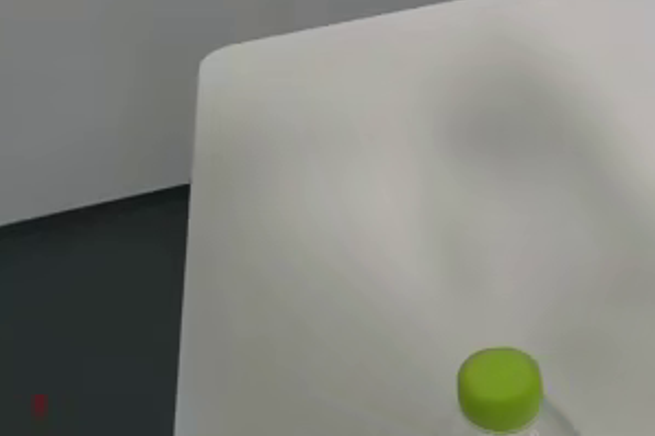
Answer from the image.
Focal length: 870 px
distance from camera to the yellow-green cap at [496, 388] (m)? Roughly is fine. 0.31 meters
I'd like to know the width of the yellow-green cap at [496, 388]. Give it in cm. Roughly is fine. 3 centimeters
